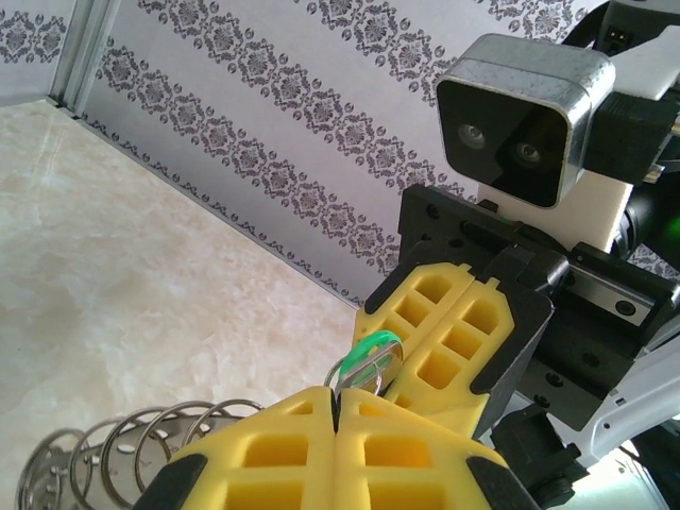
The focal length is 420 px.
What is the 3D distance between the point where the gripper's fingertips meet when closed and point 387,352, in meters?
0.030

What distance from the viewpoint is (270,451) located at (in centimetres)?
7.3

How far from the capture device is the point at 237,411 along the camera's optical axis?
0.404 m

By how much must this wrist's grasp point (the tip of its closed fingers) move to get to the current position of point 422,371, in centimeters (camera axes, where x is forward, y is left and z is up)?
(3.8, -2.7, -0.1)

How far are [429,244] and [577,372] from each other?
0.074 meters

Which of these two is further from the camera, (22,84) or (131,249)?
(22,84)

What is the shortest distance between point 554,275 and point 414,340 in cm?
5.2

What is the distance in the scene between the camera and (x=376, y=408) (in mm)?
81

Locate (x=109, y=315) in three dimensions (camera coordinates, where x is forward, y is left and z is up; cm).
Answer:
(40.0, 21.5, -5.4)

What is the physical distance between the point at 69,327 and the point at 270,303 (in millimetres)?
243

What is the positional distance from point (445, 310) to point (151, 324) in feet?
1.187

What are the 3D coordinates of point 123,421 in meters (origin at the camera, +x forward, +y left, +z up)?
(0.327, 0.165, -0.128)

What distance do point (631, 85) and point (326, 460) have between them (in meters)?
0.117

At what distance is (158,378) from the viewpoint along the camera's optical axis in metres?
0.382

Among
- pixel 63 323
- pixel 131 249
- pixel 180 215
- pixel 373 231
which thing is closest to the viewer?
pixel 63 323

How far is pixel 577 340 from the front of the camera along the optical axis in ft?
0.499

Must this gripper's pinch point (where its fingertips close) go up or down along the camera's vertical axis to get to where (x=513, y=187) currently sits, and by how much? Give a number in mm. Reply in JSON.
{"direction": "up", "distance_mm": 58}

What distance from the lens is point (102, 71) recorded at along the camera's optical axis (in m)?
0.658

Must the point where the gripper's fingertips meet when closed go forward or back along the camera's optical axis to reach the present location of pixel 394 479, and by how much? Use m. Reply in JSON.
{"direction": "back", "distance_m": 0.035}

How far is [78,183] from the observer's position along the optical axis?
1.671 ft

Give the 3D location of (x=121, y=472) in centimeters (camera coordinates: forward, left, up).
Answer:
(30.7, 15.7, -15.9)

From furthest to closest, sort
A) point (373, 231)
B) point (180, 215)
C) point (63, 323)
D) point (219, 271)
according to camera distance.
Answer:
point (373, 231) > point (180, 215) > point (219, 271) > point (63, 323)

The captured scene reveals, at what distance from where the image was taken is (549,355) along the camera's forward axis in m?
0.163

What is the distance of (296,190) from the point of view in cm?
69.4

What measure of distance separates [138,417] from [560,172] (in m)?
0.354

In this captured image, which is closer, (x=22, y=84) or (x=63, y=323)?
(x=63, y=323)

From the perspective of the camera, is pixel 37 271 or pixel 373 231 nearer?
pixel 37 271
